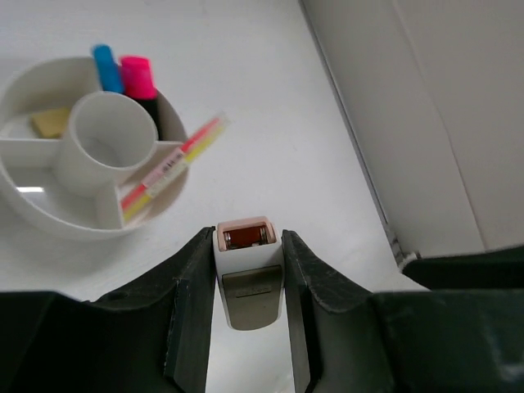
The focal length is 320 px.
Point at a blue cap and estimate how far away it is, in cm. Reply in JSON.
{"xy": [105, 61], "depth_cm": 25.4}
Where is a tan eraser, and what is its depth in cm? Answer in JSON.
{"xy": [51, 121], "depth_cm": 28.3}
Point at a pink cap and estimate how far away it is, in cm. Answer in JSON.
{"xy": [137, 73], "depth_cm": 27.2}
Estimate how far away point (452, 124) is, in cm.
60.8
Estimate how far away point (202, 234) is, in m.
0.134
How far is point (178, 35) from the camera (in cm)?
44.2
